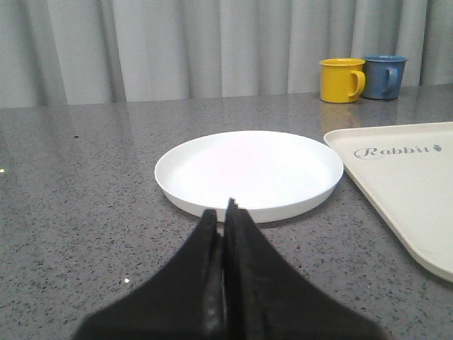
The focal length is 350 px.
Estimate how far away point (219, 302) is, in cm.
7.5
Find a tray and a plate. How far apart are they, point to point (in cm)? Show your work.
Tray: pixel (400, 164), depth ≈ 36.0 cm
Plate: pixel (277, 175), depth ≈ 36.0 cm
Offset across the image ≈ 12.6 cm
Depth offset = 36.0 - 36.0 = 0.0 cm
Distance = √(offset across the image² + depth offset²) = √(12.6² + 0.0²) = 12.6 cm
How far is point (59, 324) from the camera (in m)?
0.199
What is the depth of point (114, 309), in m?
0.061
